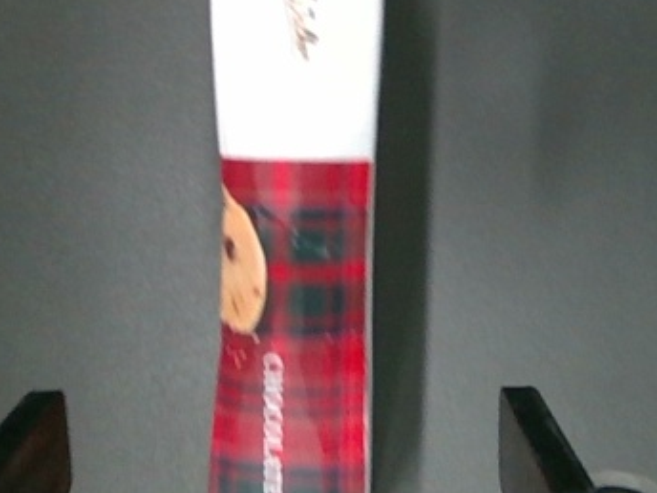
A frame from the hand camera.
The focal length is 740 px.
To point the jaws dead-on at the box near [295, 257], how much should they move horizontally and vertically in the tool frame?
Right: 0.1 in / up: 1.0 in

Tell me how much farther the gripper must advance to line up with the box near [295, 257].
Approx. 0.5 in

